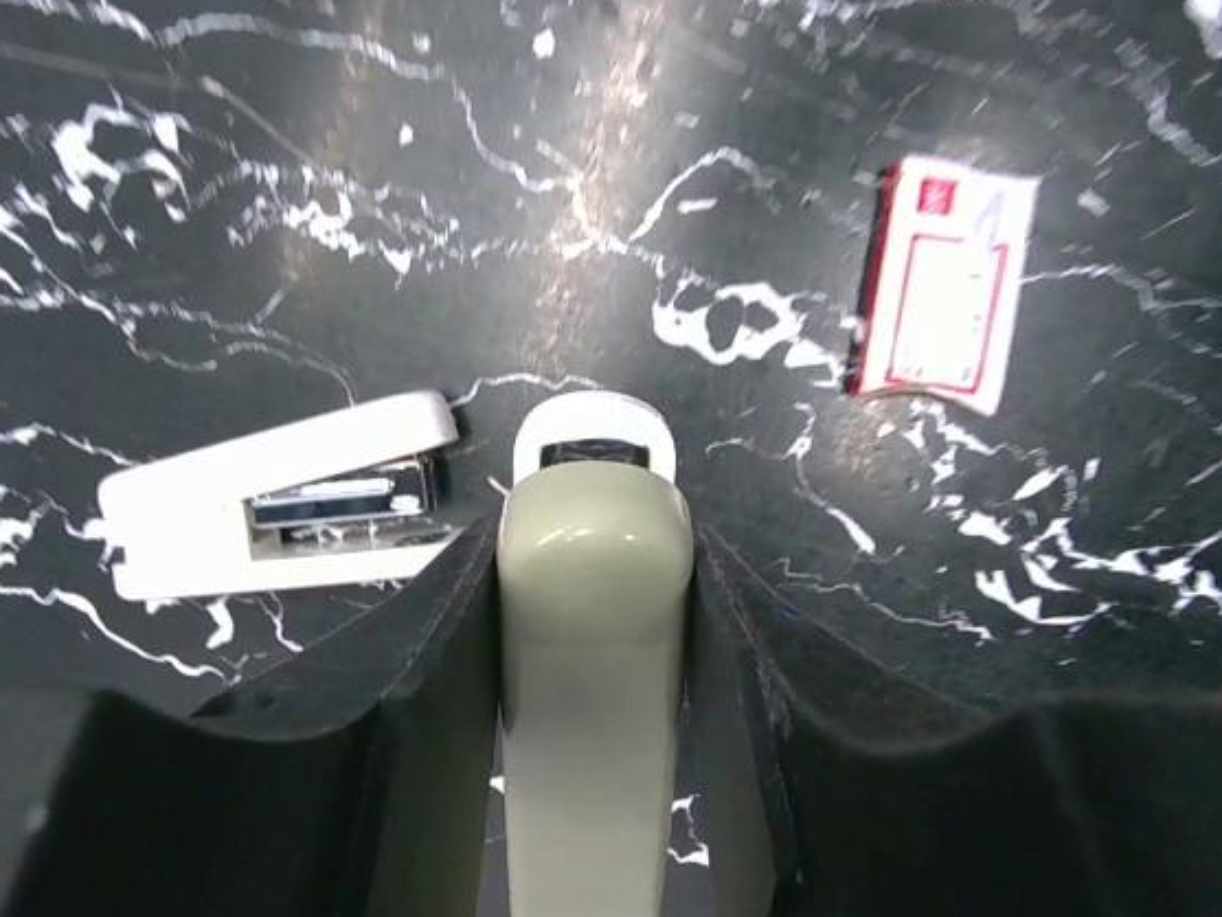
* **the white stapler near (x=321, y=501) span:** 9.4 cm
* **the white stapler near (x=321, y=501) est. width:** 4.4 cm
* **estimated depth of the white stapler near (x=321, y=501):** 24.3 cm
